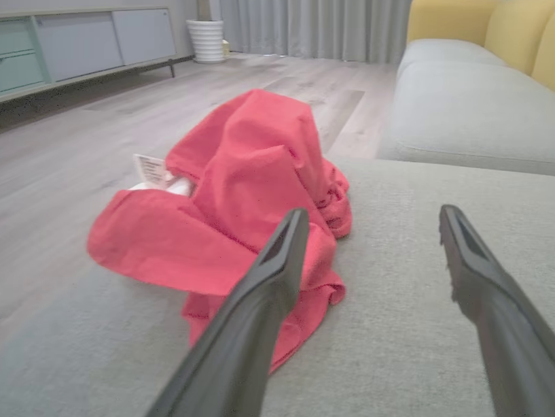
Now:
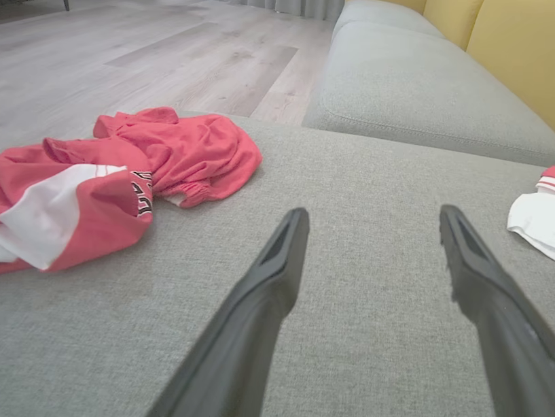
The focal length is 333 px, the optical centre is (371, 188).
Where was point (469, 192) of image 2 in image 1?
[543, 209]
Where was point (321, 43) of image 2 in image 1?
[386, 84]
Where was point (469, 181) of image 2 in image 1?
[543, 199]
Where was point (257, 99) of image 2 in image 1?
[331, 140]
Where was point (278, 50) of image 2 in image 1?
[347, 95]
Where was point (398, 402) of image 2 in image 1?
[485, 389]
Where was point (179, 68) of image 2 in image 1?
hidden
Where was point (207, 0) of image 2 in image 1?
[284, 57]
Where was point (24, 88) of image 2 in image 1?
[143, 143]
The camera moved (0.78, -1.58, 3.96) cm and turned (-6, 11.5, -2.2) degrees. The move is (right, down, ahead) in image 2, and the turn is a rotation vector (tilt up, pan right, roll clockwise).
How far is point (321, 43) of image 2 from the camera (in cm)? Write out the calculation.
In image 1: (386, 84)
Lens distortion: small
Corrected for the turn = (386, 84) rotated by (6, -11.5, 2.2) degrees = (323, 42)
Disparity in x = 323 - 321 = 2 px, too small to triangulate
Estimated depth ≈ 253.2 cm
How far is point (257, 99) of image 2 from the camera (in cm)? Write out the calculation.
In image 1: (331, 140)
Lens distortion: small
Corrected for the turn = (331, 140) rotated by (6, -11.5, 2.2) degrees = (262, 98)
Disparity in x = 262 - 257 = 5 px, too small to triangulate
Estimated depth ≈ 142.8 cm
